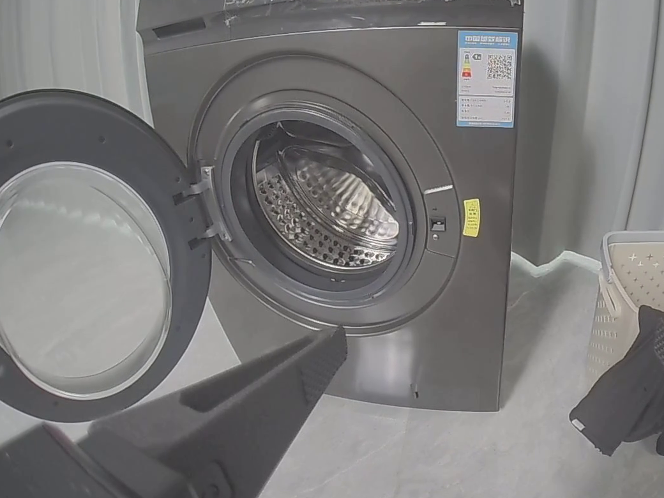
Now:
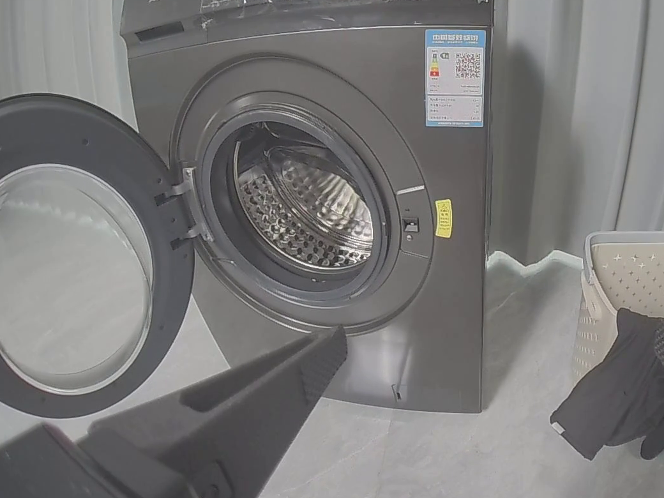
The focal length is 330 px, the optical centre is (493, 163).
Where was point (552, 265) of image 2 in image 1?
[563, 266]
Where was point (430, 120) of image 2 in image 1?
[460, 121]
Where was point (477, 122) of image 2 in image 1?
[508, 123]
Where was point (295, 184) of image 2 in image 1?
[309, 184]
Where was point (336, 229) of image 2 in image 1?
[350, 229]
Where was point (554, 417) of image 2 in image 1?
[574, 414]
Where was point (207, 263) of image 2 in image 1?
[225, 263]
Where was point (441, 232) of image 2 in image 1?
[468, 231]
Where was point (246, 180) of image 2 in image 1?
[261, 179]
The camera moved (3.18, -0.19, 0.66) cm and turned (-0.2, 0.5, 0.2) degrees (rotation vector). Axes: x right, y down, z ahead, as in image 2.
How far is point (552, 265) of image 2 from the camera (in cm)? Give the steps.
Same point in image 1: (563, 266)
Lens distortion: small
Without the rotation = (563, 266) rotated by (0.2, -0.5, -0.2) degrees = (560, 264)
Shift in x = 560 - 552 = 8 px, too small to triangulate
Estimated depth: about 111.2 cm
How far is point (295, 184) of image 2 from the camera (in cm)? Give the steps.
Same point in image 1: (309, 184)
Lens distortion: too large to triangulate
Estimated depth: about 65.9 cm
